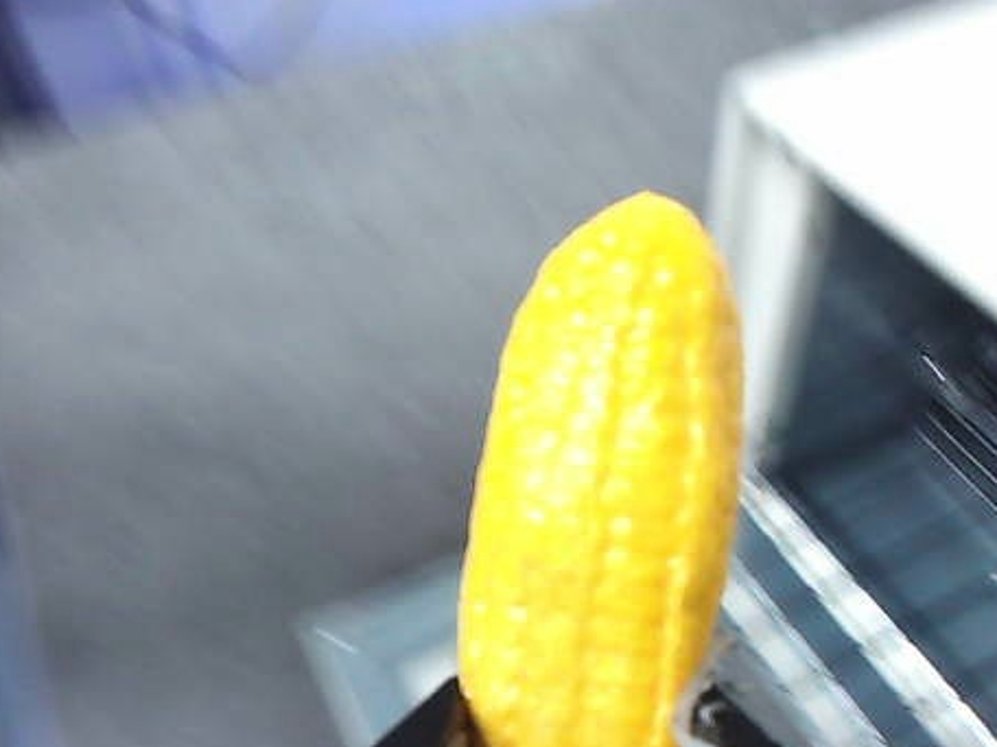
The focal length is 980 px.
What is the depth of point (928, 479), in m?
0.412
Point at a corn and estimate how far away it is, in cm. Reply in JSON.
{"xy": [608, 468], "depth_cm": 11.4}
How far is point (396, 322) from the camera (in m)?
0.474
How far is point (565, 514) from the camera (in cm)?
11.4
